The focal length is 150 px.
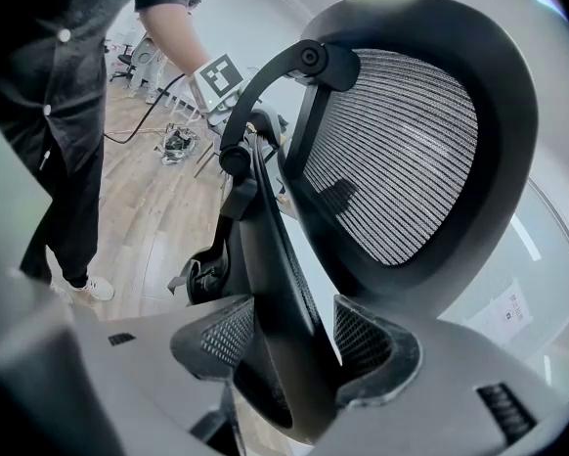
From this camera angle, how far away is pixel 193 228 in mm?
1039

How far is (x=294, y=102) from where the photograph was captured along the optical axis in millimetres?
2334

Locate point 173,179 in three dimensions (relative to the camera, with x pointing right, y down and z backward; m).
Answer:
(-0.993, -0.427, -1.130)

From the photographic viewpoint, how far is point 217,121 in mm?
218

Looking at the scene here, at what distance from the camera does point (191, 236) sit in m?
0.997

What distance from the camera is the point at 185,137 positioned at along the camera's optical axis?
1.333 meters

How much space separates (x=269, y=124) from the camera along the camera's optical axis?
259 millimetres

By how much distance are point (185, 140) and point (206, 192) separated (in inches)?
27.26

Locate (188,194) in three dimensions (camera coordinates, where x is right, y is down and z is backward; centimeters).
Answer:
(-84.7, -29.3, -117.2)

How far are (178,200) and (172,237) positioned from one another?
35.2 cm

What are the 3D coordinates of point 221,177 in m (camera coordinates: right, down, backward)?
(-0.718, -0.567, -1.574)

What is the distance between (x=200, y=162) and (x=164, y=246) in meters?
1.077

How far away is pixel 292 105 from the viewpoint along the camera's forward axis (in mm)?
2376

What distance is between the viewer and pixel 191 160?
1403 mm

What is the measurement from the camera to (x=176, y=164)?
1233 millimetres
